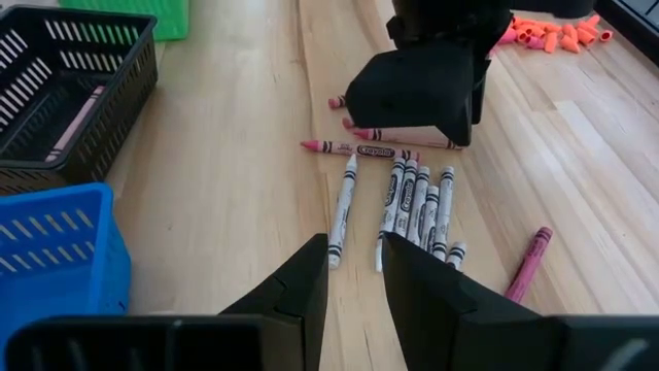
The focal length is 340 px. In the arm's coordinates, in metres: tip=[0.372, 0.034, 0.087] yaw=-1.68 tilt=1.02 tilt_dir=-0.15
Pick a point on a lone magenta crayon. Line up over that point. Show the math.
Lone magenta crayon: pixel (528, 262)
Going straight down, the gripper lands at: (336, 327)
Error right in the image ≈ 0.123 m
Error up in the image ≈ 0.040 m
Image right, in the arm's axes = (cos(yaw), sin(yaw)) = (cos(-1.68), sin(-1.68)) = (-0.109, -0.994)
Image up, in the arm's axes = (-sin(yaw), cos(yaw)) = (0.994, -0.109)
Move = error right · image right + error up · image up = 0.123 · (-0.109, -0.994) + 0.040 · (0.994, -0.109) = (0.026, -0.127) m
Target = tip + move = (0.372, 0.034) + (0.026, -0.127) = (0.398, -0.093) m
Distance to move = √(0.026² + (-0.127)²) = 0.130 m
Already lined up (within 0.02 m)? 0.130 ≥ 0.02, so no
